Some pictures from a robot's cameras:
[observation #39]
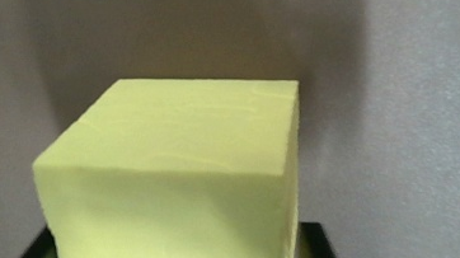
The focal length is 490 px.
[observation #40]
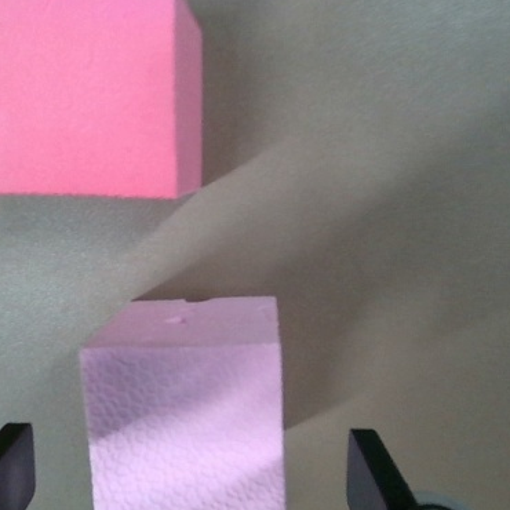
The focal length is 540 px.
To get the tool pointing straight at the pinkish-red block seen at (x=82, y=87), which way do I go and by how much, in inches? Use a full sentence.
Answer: Pointing the fingers straight at the pinkish-red block seen at (x=82, y=87) calls for a shift of 1.2 in left and 4.3 in up.
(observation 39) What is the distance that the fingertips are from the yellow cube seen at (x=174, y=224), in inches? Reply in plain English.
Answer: Distance from the fingertips to the yellow cube seen at (x=174, y=224): 2.0 in.
